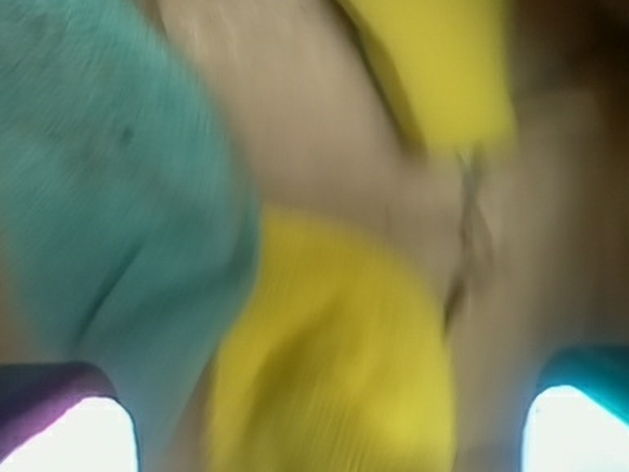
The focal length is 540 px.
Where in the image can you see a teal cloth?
[95, 152]

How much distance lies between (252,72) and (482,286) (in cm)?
9.6

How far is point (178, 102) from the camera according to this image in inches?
5.03

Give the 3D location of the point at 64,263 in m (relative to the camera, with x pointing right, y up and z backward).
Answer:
(-0.066, -0.007, -0.141)

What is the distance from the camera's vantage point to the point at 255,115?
14.8cm

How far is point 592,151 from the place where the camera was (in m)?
0.163

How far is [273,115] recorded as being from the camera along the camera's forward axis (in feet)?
0.487

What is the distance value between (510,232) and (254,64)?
0.303ft

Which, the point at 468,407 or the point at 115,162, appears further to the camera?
the point at 468,407

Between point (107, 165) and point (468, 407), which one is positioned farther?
point (468, 407)

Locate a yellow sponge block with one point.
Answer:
[433, 40]

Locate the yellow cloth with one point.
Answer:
[330, 405]

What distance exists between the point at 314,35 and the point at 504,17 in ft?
0.162

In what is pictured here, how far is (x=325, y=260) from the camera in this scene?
0.160 metres

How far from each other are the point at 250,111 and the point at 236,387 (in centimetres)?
7.9

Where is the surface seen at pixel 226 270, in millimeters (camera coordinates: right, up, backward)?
(-24, -10, -150)

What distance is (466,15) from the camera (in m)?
0.125

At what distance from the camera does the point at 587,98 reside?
6.20 inches

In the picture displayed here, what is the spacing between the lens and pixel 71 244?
0.458 ft
